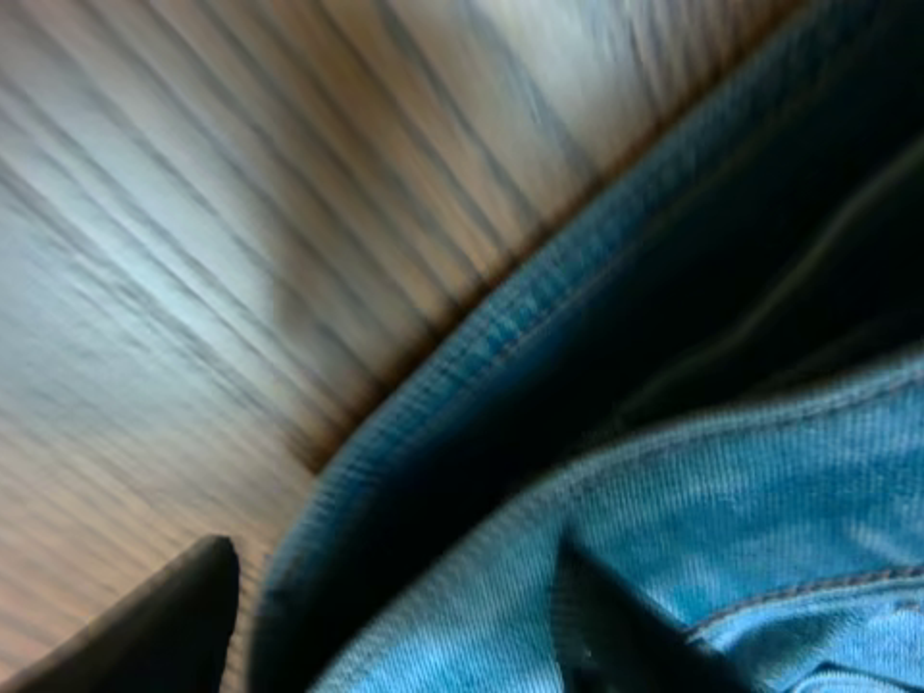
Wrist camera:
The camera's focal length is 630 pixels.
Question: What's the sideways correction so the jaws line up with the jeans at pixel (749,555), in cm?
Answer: Looks like 6.3 cm to the right.

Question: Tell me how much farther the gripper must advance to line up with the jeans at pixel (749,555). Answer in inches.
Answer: Roughly 0.5 in ahead of the tips.

